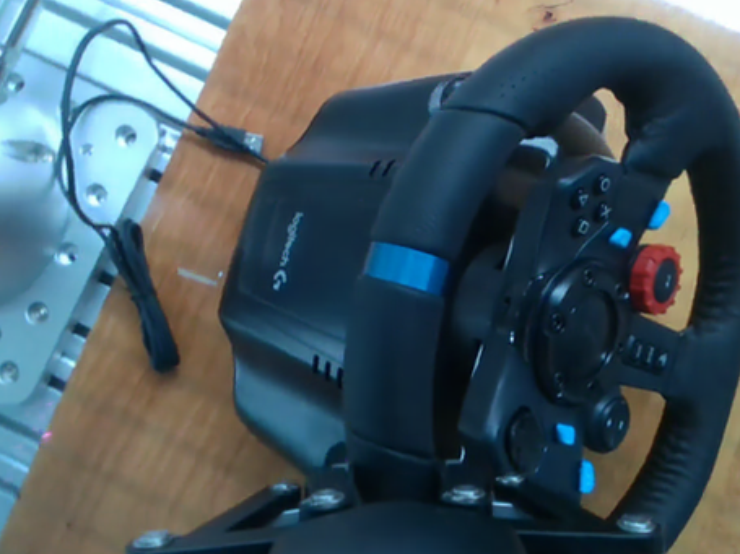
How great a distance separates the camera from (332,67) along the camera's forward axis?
0.521 metres

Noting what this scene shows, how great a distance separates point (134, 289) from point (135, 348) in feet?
0.154

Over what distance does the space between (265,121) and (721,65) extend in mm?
318

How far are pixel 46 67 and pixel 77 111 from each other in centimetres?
4.3

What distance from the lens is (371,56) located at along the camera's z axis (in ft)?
1.702

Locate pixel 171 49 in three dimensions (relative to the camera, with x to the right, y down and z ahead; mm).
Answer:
(-141, -162, 533)

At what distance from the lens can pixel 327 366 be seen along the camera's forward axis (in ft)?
1.290

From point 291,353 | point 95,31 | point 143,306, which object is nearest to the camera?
point 291,353

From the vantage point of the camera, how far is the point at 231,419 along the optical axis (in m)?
0.515

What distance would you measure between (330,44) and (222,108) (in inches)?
3.51

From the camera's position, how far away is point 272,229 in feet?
1.428

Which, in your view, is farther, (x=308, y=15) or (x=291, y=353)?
(x=308, y=15)

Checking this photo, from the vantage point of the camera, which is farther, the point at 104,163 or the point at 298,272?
the point at 104,163

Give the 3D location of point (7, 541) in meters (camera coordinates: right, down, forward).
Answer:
(-0.250, 0.183, 0.526)

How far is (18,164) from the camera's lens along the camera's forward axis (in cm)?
48.2

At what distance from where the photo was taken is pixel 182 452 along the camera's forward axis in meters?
0.517

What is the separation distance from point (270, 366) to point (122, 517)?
184mm

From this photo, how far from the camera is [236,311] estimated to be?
448 millimetres

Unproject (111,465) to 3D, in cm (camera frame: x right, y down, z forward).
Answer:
(-17.8, 13.0, 52.1)

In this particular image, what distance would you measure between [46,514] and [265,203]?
0.274 meters

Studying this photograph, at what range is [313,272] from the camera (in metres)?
0.407

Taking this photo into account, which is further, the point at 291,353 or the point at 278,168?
the point at 278,168

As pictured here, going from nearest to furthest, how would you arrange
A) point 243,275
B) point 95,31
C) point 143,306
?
point 243,275
point 143,306
point 95,31
